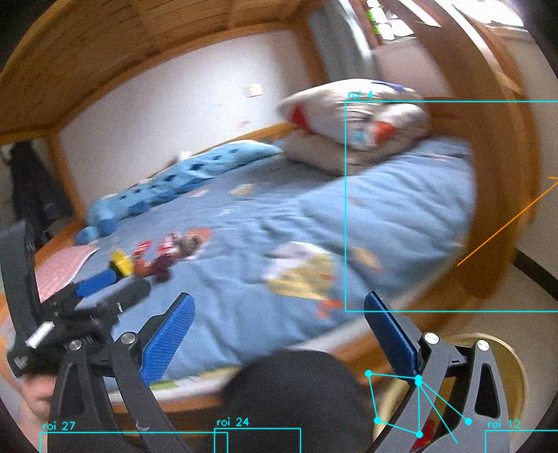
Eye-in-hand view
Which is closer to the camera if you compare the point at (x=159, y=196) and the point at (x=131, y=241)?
That's the point at (x=131, y=241).
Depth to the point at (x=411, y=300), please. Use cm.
Maybe 26.1 cm.
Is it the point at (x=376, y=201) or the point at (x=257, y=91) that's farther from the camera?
The point at (x=257, y=91), I'd say.
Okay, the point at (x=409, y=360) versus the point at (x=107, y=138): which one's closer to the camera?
The point at (x=409, y=360) sits closer.
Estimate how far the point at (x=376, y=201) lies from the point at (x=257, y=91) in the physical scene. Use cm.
Somewhere around 130.9 cm.
